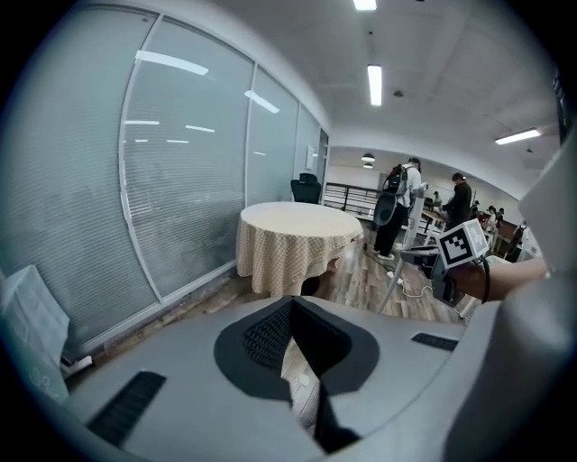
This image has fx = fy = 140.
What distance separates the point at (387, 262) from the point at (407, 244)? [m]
1.98 m.
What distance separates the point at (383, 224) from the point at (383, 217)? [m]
0.10 m.
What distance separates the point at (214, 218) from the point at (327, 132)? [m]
3.61 m.
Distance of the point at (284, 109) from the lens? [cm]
155 cm.
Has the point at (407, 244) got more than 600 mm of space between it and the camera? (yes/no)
No.
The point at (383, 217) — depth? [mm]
1689 mm.
